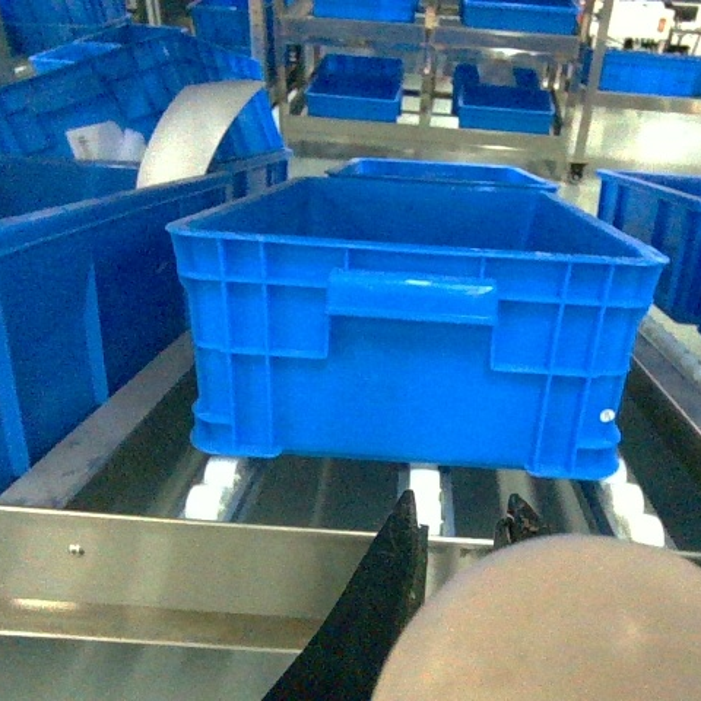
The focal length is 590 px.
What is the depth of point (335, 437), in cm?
40.8
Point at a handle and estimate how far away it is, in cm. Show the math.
Pixel: (358, 292)
Endpoints: (327, 291), (496, 302)
Size in the image = √((496 − 327)² + (302 − 291)²) = 169 px
True size ≈ 9.7 cm
Depth = focal length × true size / size in the image = 590 × 9.7 / 169 = 33.9 cm
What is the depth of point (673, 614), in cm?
6.7
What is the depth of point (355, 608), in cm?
7.6
